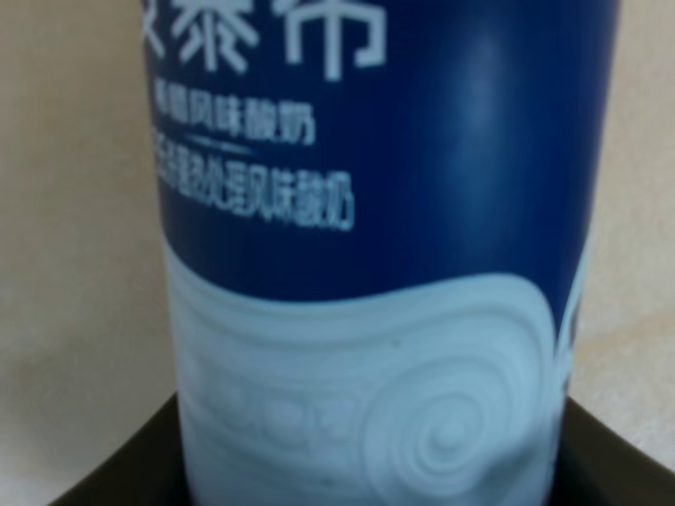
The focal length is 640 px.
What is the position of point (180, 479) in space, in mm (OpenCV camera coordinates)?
(-19, 27, 79)

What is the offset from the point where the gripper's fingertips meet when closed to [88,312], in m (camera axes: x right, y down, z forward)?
(-0.062, -0.014, 0.030)

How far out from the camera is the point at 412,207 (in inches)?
2.45

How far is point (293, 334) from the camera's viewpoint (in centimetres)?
6.6

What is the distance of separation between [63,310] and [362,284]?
0.108 m

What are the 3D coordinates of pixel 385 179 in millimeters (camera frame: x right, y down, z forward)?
(4, -7, 61)

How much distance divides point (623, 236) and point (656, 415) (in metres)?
0.057

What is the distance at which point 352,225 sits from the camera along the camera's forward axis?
0.062m

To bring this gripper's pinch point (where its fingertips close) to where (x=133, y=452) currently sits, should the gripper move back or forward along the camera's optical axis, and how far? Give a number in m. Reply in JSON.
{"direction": "back", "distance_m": 0.040}

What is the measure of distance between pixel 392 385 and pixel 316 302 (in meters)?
0.012

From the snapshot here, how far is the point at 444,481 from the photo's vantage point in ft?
0.231

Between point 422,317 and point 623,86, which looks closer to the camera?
point 422,317

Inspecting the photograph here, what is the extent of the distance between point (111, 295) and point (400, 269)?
0.339ft

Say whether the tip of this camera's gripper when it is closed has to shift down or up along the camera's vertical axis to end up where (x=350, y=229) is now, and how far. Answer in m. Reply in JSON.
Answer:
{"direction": "up", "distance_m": 0.030}

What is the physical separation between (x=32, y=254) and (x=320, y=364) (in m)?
0.102

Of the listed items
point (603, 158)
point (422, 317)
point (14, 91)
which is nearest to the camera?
point (422, 317)

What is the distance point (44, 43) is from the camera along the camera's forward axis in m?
0.128

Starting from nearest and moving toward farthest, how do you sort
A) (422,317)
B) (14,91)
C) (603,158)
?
1. (422,317)
2. (14,91)
3. (603,158)

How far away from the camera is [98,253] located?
14.5cm

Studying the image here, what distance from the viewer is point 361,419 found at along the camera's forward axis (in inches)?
2.62

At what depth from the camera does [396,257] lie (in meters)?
0.063

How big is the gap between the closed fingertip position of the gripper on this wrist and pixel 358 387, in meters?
0.056

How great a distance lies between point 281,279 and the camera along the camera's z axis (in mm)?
64

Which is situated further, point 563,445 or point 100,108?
point 100,108

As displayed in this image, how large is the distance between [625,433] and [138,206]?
0.145m

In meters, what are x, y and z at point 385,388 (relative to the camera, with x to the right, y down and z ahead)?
(0.005, 0.014, 0.066)

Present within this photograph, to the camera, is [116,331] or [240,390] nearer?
[240,390]
